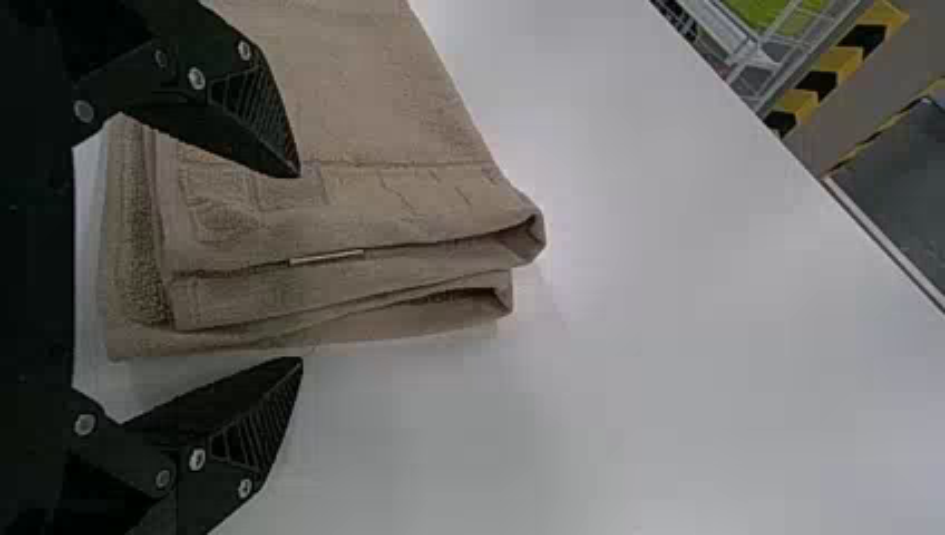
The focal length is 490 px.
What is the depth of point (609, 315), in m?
0.262
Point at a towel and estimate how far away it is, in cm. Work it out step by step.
Location: (366, 250)
Edges: (107, 181), (499, 169)
Apparent size = sqrt((499 - 107)**2 + (181 - 169)**2) = 392 px
Real size ~ 17.9 cm
Distance = focal length * real size / apparent size = 490 * 17.9 / 392 = 22.4 cm
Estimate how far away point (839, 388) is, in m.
0.292
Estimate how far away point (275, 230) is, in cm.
19.6
